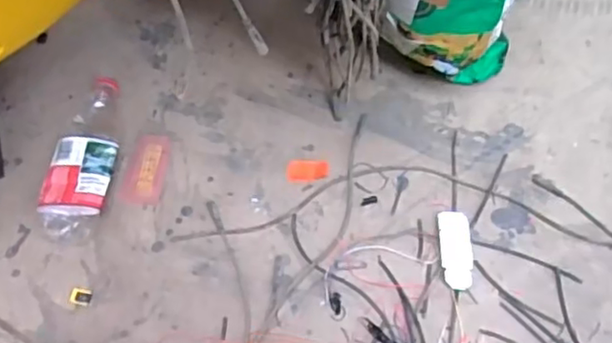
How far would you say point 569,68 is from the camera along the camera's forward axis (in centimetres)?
85.3

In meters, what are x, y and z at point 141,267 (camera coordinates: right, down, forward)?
(-0.190, 0.111, 0.749)

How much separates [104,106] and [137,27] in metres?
0.13

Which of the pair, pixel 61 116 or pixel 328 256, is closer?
pixel 328 256

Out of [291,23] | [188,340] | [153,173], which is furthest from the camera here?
[291,23]

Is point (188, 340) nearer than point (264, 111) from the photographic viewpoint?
Yes

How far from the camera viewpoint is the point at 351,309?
73.1cm

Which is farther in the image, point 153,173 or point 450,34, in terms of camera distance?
point 153,173

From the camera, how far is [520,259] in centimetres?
75.4

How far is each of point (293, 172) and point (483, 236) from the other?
0.24 metres

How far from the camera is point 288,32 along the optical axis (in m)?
0.87

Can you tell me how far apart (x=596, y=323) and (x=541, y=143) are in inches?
8.85

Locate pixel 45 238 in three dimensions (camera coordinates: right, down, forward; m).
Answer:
(-0.304, 0.078, 0.756)

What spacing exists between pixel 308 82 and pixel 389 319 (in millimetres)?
320

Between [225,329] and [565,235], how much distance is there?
410 mm

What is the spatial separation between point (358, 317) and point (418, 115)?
10.67 inches

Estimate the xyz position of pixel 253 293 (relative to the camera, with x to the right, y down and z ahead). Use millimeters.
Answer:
(-59, 138, 735)

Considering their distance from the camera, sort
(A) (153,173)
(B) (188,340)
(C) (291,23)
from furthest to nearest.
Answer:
(C) (291,23) → (A) (153,173) → (B) (188,340)

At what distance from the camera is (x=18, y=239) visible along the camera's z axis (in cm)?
75.8

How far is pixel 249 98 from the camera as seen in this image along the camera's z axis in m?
0.84

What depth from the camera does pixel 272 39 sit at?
86.7cm

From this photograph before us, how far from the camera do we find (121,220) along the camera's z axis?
76.8 centimetres

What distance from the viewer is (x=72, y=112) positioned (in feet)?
2.71
